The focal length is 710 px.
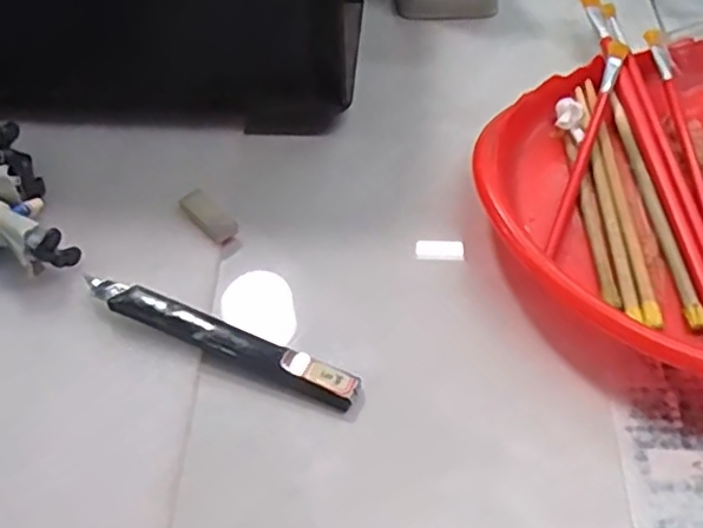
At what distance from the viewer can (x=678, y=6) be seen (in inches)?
19.29

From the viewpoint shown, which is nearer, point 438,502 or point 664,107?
point 438,502

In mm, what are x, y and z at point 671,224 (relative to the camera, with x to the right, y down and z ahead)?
(161, -20, 357)

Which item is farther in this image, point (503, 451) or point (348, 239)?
point (348, 239)

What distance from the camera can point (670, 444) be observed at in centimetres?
29.4

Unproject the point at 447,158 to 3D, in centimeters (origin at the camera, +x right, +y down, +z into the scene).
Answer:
(5.5, -6.1, 41.0)

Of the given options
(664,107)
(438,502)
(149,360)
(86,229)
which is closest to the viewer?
(438,502)

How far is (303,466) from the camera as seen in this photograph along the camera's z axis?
0.293 metres

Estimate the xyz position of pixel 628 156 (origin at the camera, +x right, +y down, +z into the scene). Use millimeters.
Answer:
(149, -58, 384)

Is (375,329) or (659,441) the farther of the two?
(375,329)

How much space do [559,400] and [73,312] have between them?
22.7cm

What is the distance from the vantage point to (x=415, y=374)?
12.63 inches

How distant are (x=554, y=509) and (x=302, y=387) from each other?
11.5cm

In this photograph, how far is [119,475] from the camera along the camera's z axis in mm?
290

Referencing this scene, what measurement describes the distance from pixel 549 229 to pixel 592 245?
23 mm

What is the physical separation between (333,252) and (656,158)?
0.182 m

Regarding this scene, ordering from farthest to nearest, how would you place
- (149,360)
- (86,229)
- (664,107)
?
1. (664,107)
2. (86,229)
3. (149,360)

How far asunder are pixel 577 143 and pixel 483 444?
0.183m

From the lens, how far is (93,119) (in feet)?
1.444

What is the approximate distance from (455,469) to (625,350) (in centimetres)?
9.6

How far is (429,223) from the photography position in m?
0.376

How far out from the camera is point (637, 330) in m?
0.307

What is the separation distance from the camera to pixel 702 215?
35.8 cm
